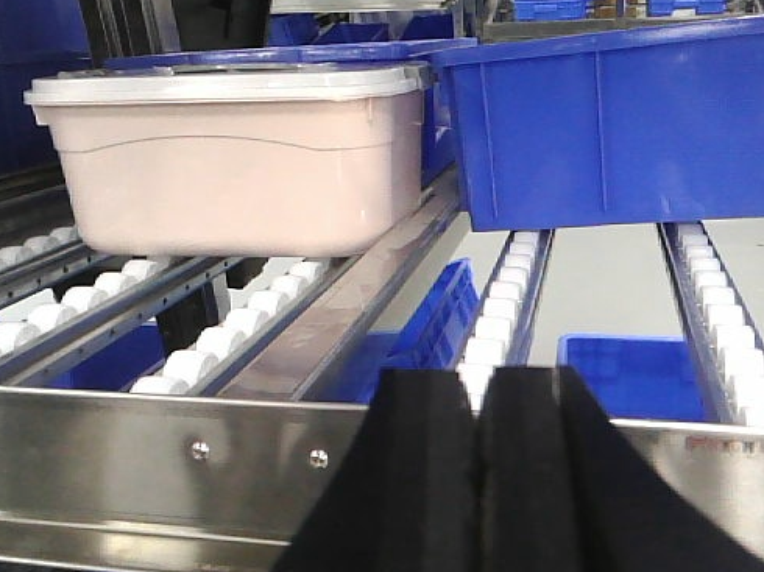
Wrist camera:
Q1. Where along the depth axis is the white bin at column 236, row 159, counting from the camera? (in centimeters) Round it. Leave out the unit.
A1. 61

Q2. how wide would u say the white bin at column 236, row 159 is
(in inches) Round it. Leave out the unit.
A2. 6

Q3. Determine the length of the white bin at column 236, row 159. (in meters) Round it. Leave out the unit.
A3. 0.30

